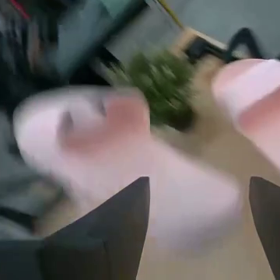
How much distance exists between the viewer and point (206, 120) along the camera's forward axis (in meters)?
0.588

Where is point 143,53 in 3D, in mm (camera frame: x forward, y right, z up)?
(503, 9, 171)

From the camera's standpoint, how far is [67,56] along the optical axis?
985mm

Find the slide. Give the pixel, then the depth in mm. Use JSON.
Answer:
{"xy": [89, 147], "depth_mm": 229}

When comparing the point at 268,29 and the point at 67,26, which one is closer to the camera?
the point at 67,26

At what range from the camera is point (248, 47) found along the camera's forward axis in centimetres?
61.5

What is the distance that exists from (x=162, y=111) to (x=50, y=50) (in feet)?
0.729

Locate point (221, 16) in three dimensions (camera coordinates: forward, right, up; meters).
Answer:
(2.200, 0.735, 1.117)

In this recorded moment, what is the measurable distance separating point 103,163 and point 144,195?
0.140m

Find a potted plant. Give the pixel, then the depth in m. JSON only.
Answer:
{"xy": [159, 89], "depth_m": 0.471}

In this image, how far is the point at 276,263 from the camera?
7.8 cm

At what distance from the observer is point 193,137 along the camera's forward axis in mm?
591

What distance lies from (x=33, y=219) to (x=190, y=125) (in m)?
0.579

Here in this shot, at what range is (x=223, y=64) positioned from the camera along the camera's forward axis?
2.089ft

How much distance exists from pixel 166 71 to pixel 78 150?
297 mm

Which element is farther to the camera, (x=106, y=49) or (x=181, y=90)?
(x=106, y=49)

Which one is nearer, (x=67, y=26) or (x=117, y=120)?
(x=117, y=120)

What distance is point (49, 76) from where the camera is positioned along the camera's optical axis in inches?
13.02

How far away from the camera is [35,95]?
32.1 centimetres
